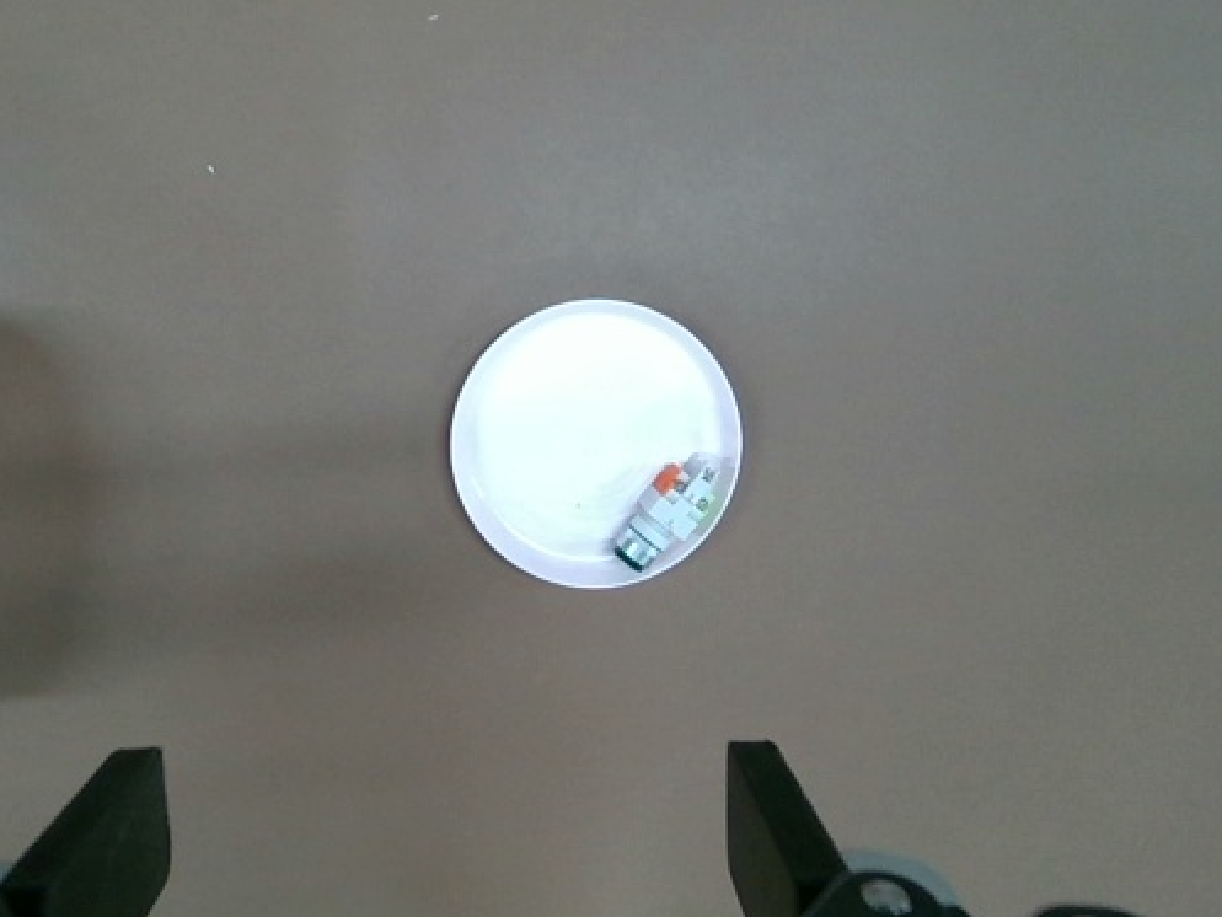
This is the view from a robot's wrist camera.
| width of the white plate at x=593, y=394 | 7.3 in |
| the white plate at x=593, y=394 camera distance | 24.1 in |
